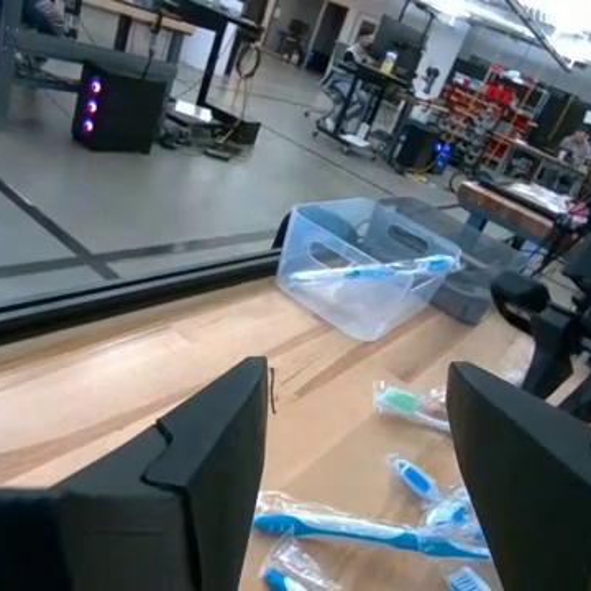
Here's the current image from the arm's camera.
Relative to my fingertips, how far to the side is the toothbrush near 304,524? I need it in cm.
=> left: 1.4 centimetres
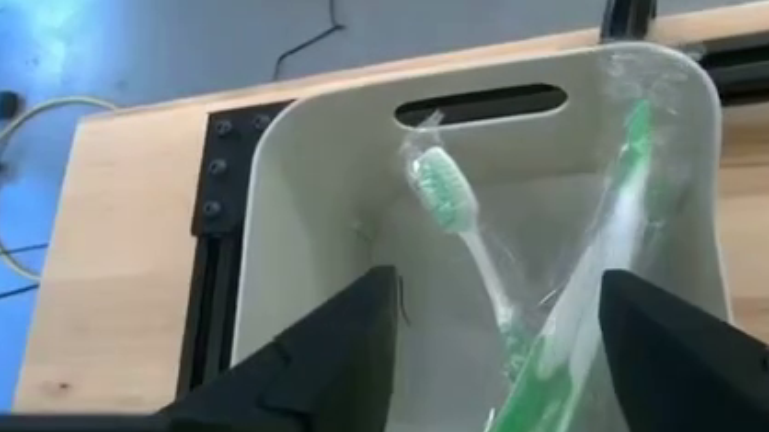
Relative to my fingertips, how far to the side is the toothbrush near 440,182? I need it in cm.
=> left: 1.1 centimetres
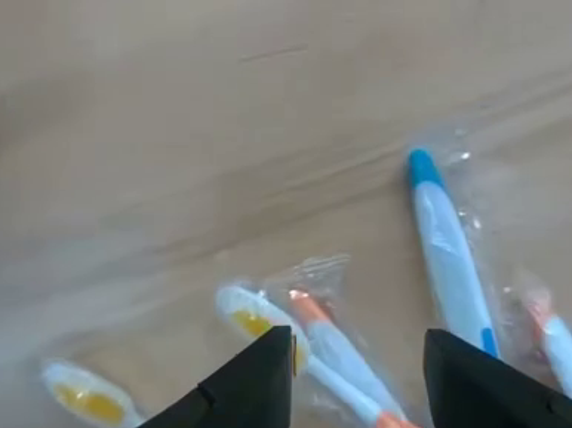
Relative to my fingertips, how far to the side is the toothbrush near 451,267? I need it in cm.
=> right: 3.5 centimetres
